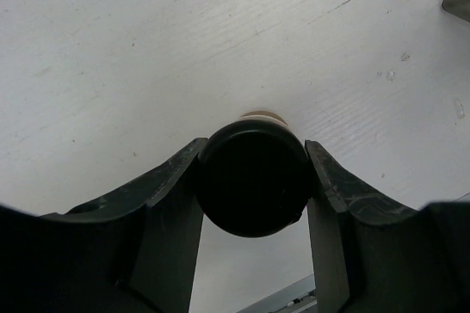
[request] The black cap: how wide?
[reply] roughly 4.2 cm
